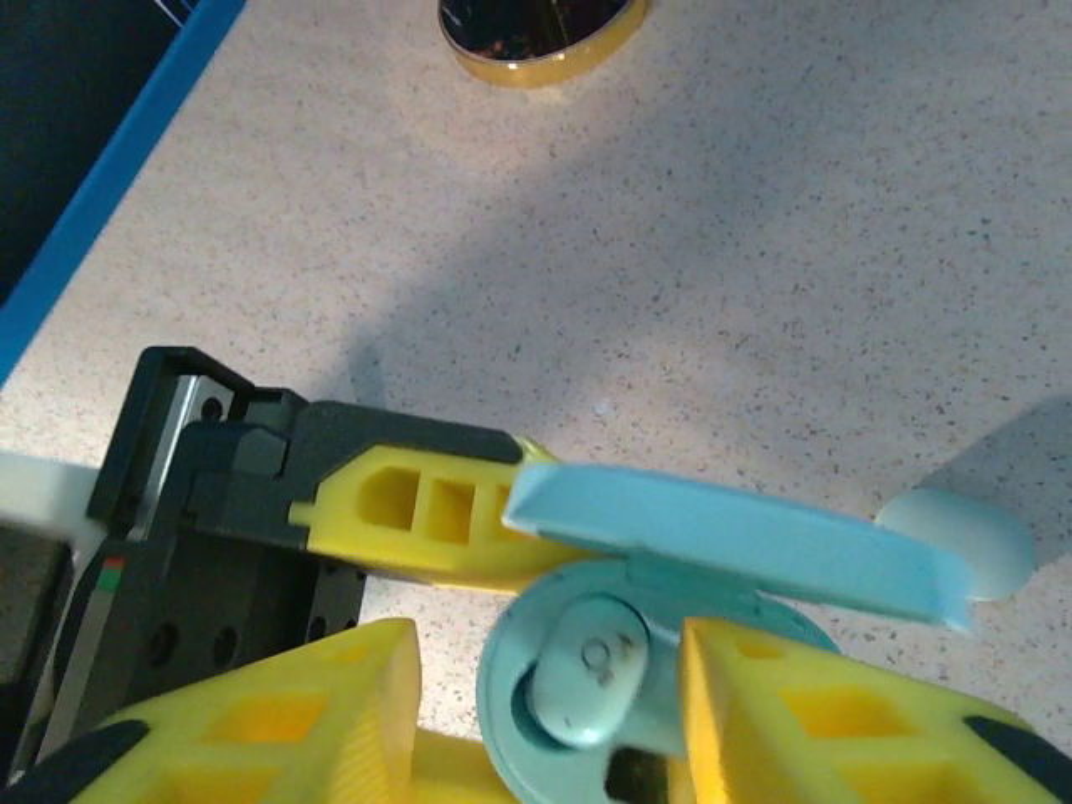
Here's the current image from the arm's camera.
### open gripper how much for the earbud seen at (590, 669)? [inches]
0.6 inches.

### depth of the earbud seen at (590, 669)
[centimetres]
9.4 centimetres.

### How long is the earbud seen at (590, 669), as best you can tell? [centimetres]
2.1 centimetres.

